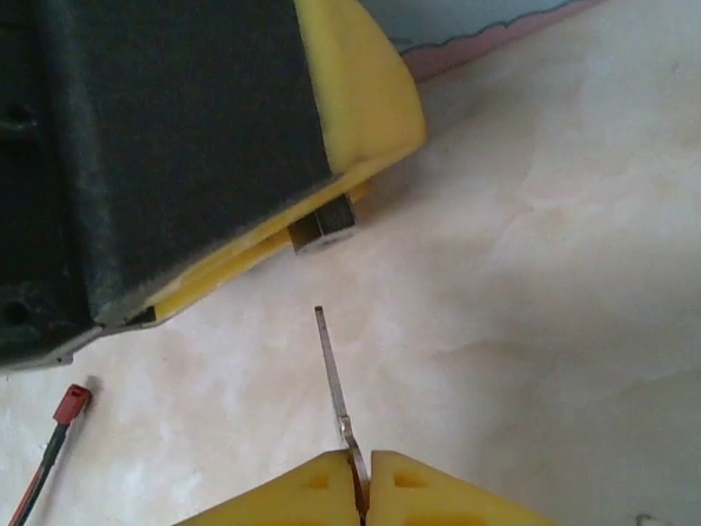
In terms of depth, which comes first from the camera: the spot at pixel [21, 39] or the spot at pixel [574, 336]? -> The spot at pixel [21, 39].
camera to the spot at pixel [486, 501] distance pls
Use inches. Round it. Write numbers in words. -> Three inches.
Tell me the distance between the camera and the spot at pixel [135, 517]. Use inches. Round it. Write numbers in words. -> Seven inches.
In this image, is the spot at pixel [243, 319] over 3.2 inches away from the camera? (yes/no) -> Yes.
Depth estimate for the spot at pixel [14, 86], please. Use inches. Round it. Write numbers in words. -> Three inches.
